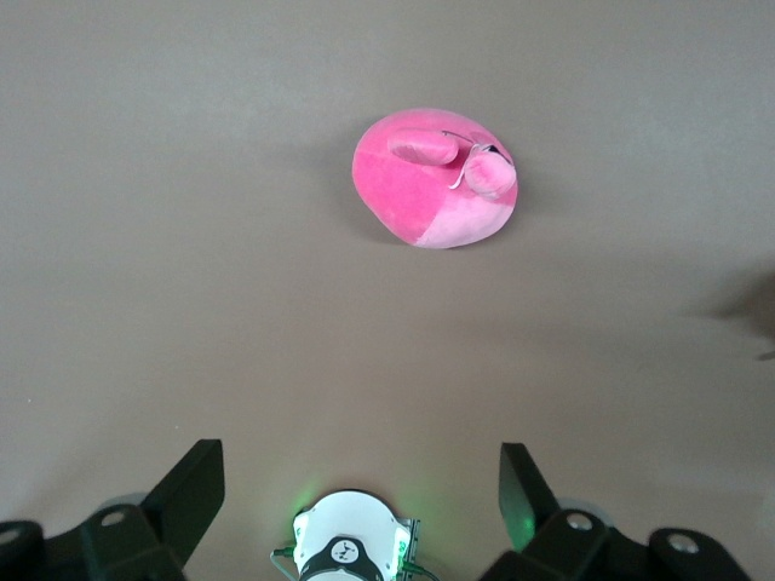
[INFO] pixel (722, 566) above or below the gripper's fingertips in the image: below
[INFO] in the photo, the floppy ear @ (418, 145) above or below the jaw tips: above
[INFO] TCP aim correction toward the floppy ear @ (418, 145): 3.3 cm right; 17.1 cm up
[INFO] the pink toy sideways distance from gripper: 5.0 cm right
